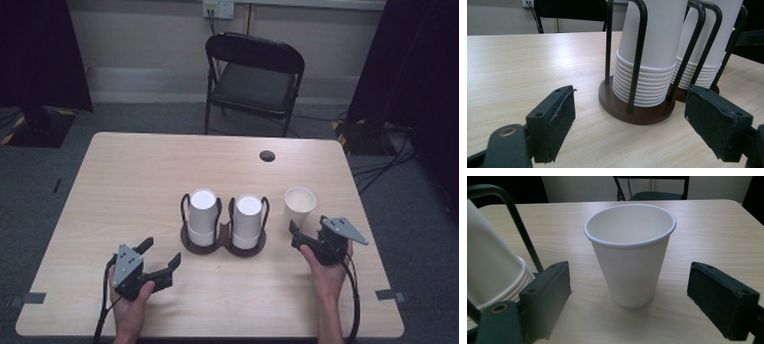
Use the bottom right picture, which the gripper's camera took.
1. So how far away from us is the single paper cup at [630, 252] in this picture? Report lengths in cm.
Somewhere near 10.6 cm.
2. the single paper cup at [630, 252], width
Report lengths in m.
It's about 0.064 m across.
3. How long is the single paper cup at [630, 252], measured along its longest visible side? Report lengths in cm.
About 9.4 cm.
